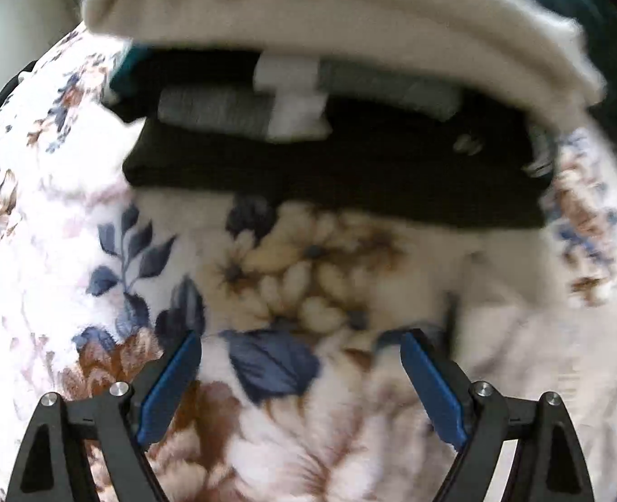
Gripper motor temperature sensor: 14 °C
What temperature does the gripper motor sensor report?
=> 14 °C
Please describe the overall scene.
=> A stack of folded fabric items, with a beige one on top of darker ones, rests on a pale fabric surface with a floral print. Two black gripper fingers with blue inner pads extend into view from the bottom of the photo.
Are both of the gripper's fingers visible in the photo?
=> Yes, both of the gripper's fingers are visible.
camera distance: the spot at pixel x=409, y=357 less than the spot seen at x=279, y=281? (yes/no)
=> yes
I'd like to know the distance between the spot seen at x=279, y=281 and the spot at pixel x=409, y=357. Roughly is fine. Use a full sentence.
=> The actual distance between the spot seen at x=279, y=281 and the spot at pixel x=409, y=357 is close to 7 centimeters.
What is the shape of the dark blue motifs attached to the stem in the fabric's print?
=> Pointed leaf shapes
